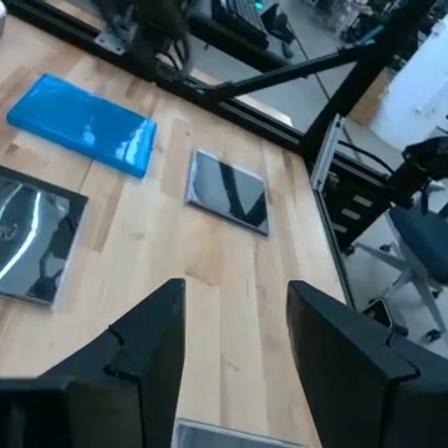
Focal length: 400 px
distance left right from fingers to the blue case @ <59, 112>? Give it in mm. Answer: left by 171 mm
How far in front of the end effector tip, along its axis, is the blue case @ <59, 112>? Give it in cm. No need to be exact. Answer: 36 cm
